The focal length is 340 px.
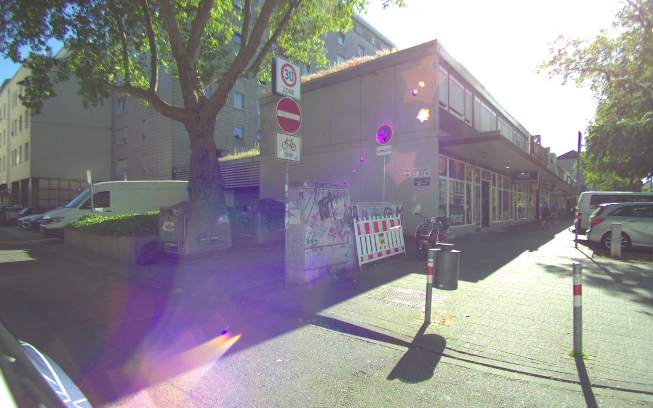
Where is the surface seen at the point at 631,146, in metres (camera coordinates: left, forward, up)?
(-7.51, 8.21, 1.33)

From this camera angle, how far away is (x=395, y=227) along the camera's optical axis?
8.48 meters

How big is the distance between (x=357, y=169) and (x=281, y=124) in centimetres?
935

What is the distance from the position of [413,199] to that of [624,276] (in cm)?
703

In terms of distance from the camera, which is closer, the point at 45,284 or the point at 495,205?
the point at 45,284

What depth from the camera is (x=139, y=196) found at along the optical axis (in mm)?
16356

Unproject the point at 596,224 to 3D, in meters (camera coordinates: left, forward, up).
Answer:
(-8.85, 10.91, -0.67)

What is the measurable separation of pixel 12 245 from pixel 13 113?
27.5 metres

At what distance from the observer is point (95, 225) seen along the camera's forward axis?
1156cm

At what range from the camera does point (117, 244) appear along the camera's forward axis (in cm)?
998

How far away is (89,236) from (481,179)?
17.0 meters

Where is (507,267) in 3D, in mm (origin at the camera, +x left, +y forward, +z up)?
(-4065, 7417, -1378)

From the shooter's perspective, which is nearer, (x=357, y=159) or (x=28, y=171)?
(x=357, y=159)

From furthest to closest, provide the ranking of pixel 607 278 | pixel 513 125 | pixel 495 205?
pixel 513 125 > pixel 495 205 > pixel 607 278

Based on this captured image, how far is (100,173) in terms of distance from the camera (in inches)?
1266

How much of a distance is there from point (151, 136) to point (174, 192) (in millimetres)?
12145

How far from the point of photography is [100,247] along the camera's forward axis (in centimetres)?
1096

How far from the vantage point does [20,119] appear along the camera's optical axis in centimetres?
3136

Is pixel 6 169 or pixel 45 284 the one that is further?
pixel 6 169

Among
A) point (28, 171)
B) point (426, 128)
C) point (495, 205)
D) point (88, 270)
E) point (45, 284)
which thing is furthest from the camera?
point (28, 171)

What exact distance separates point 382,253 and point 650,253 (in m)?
8.56

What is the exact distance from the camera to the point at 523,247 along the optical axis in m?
10.6

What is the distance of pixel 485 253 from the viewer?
9.42 meters
